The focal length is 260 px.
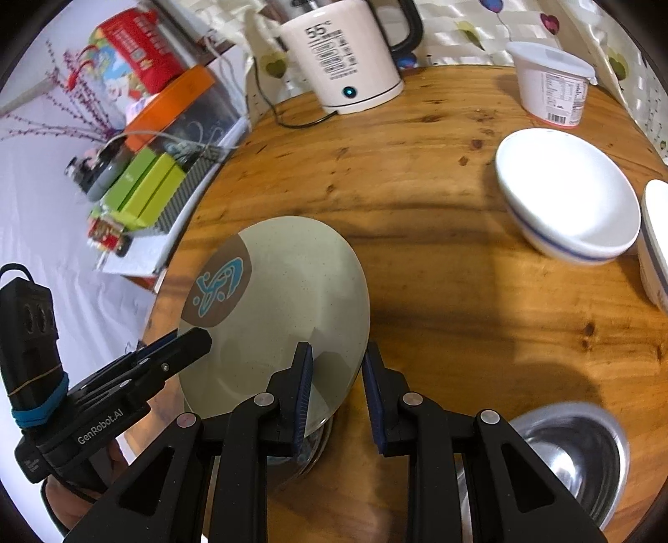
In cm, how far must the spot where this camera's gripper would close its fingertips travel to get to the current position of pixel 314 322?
2.1

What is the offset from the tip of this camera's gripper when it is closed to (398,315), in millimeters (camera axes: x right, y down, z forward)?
(43, -14, 44)

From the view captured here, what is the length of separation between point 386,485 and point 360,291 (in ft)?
0.420

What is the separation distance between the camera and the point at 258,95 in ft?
1.395

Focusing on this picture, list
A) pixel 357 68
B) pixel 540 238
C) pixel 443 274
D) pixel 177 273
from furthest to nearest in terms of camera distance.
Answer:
pixel 177 273 > pixel 357 68 > pixel 443 274 > pixel 540 238

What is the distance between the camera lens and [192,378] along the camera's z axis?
0.153 m

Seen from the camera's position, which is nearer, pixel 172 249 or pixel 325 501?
pixel 325 501

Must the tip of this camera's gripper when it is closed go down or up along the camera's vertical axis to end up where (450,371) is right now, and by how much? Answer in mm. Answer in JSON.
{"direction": "down", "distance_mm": 19}

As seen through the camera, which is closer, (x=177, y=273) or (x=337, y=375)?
(x=337, y=375)

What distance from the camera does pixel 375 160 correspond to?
0.252 metres

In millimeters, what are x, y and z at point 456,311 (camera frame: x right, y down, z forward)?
(82, 19, 156)

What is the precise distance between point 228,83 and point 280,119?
0.876 feet

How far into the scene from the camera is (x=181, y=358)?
0.132m

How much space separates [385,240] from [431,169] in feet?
0.298

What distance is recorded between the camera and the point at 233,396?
14.2cm

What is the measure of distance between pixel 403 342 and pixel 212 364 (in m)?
0.132

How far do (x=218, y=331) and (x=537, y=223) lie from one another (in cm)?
21.0

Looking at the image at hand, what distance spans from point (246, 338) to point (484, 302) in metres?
0.160

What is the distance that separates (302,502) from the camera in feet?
0.449

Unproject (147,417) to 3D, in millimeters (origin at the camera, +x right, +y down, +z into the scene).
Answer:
(-251, 181, 241)

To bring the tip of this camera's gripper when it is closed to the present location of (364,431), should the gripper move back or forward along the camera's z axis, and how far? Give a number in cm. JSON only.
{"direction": "forward", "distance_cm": 1.9}

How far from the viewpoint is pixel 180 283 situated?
315mm

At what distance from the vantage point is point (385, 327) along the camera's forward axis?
174 mm

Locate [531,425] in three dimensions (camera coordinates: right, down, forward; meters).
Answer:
(0.092, 0.066, 0.079)

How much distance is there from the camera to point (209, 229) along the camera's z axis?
335mm

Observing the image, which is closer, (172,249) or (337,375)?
(337,375)

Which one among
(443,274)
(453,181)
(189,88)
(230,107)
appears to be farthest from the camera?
(230,107)
